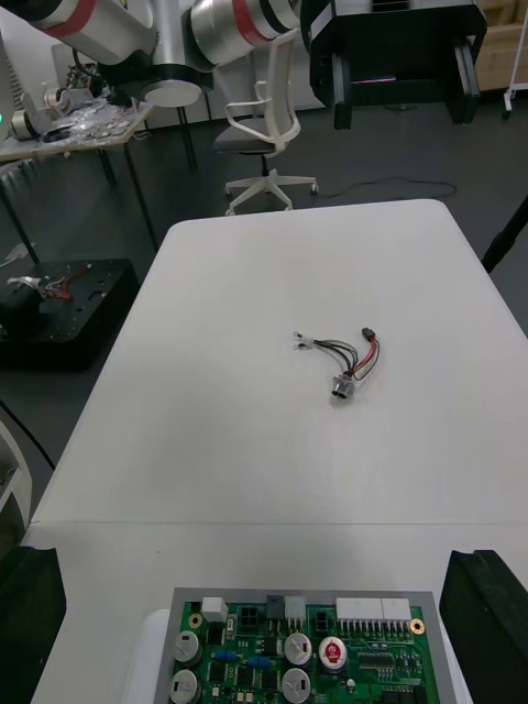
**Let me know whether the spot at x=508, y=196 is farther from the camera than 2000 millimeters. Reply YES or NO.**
YES

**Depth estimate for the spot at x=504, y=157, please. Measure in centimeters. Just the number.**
290.1

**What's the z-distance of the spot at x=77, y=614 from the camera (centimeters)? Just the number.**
46.4

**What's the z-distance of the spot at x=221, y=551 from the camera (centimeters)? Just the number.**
49.6

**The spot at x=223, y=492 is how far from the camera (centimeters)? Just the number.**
55.3

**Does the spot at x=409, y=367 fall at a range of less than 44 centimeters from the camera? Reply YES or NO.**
NO

